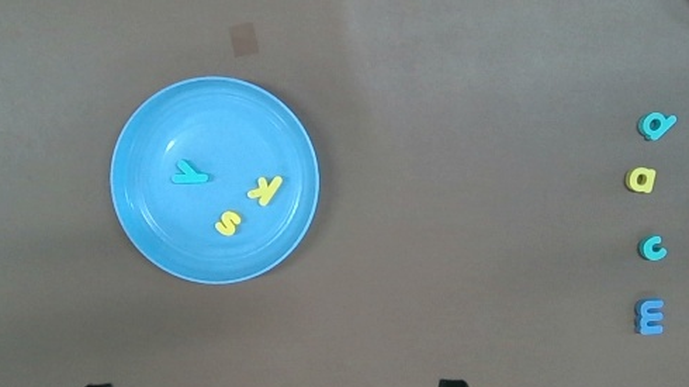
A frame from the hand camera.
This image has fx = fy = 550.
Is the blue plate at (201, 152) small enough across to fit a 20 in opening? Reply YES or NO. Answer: YES.
